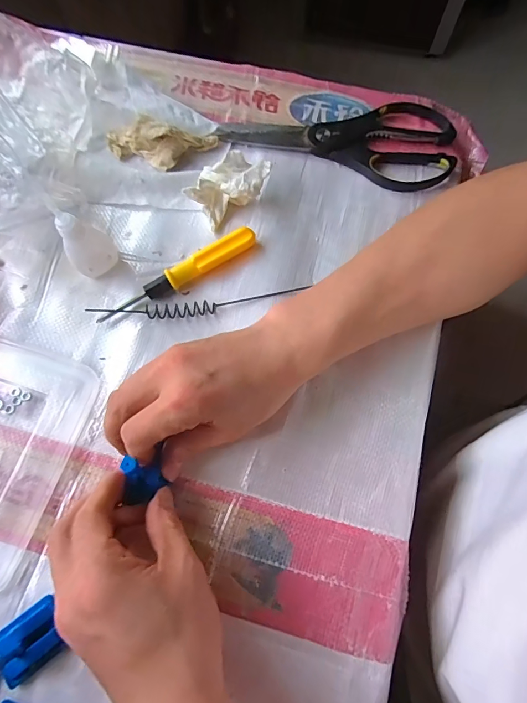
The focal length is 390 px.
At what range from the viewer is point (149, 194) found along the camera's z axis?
0.351 m

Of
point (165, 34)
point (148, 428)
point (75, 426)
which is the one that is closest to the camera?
point (148, 428)

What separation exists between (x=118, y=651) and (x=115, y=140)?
388 mm

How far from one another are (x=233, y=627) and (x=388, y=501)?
13.2 cm

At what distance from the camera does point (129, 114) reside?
14.02 inches

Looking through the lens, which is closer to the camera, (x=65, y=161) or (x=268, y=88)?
(x=65, y=161)

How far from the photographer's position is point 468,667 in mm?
241

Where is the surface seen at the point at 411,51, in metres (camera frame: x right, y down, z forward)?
(0.611, -1.242, 1.602)

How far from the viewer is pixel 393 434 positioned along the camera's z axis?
0.286 meters

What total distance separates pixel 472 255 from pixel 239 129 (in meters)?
0.242

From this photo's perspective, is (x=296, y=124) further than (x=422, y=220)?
Yes

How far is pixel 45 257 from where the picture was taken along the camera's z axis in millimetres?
338

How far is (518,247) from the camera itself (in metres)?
0.271

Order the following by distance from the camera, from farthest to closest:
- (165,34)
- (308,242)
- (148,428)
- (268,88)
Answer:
1. (165,34)
2. (268,88)
3. (308,242)
4. (148,428)

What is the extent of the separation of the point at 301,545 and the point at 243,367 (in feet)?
0.430

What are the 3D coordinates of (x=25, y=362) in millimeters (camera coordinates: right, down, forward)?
(-188, 9, 305)

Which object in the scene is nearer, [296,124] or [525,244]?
[525,244]

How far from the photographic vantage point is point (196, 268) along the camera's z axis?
0.315 meters

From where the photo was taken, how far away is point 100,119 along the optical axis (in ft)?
1.191

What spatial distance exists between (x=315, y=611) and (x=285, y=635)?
25 mm

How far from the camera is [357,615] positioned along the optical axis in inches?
9.90

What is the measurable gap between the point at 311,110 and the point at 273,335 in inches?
10.37

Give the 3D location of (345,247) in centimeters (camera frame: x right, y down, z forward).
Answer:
(7.1, -9.0, 33.3)
